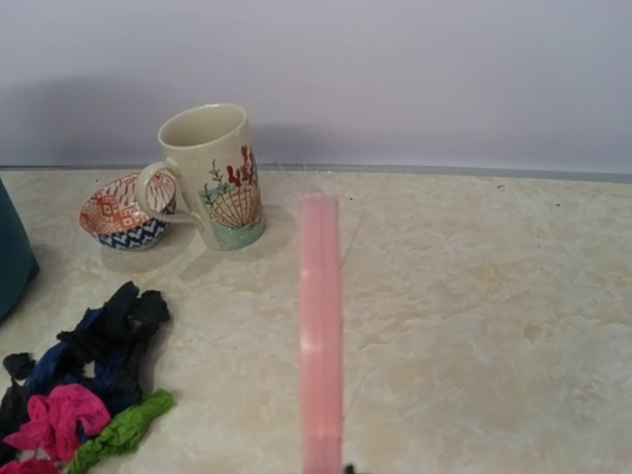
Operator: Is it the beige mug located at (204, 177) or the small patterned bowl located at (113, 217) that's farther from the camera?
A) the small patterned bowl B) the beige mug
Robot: A)
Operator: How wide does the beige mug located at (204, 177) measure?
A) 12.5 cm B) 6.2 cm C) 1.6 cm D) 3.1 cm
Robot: A)
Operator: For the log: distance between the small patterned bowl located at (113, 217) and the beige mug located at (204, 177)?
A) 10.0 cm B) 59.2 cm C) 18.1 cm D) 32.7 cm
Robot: C)
